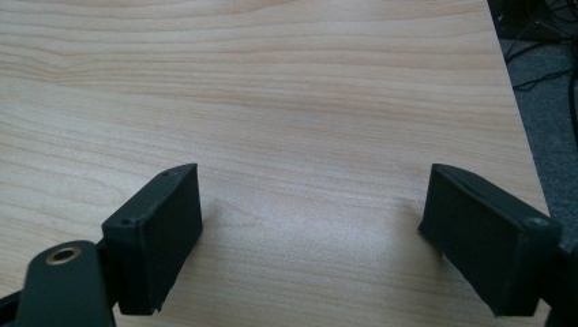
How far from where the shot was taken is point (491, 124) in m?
0.125

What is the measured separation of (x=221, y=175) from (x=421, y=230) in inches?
2.98

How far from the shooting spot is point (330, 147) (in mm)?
120

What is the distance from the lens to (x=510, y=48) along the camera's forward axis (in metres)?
1.224

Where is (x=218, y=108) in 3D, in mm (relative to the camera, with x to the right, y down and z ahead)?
(-30, -24, 130)

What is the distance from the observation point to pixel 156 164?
0.117 m

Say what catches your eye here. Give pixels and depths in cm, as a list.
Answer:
- table (307,82): 13.7 cm

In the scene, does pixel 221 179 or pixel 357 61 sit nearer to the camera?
pixel 221 179

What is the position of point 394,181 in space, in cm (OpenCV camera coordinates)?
(4.0, 0.7, 11.3)

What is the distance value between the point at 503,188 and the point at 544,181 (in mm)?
1098

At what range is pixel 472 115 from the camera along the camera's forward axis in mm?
128

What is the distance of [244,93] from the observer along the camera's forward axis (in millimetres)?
134

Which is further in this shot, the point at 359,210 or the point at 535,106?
the point at 535,106

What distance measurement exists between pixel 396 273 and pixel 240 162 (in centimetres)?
6.8

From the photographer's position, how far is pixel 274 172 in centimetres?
11.5

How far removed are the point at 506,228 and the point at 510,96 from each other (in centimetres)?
10.0

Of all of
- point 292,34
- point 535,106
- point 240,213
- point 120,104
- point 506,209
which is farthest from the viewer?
point 535,106

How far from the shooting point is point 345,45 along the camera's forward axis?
14.8cm
